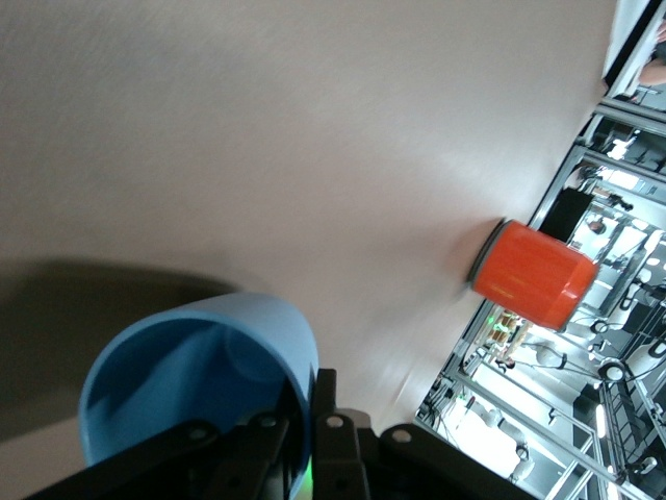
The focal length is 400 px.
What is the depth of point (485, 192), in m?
0.618
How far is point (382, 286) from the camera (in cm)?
43.9
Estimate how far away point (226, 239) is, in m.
0.201
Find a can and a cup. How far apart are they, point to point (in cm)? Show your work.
Can: pixel (534, 273), depth ~ 80.2 cm
Cup: pixel (198, 375), depth ~ 19.4 cm
Difference across the image ~ 46.3 cm
Depth difference = 80.2 - 19.4 = 60.8 cm
Straight-line distance = sqrt(difference across the image**2 + depth difference**2) = sqrt(46.3**2 + 60.8**2) = 76.4 cm
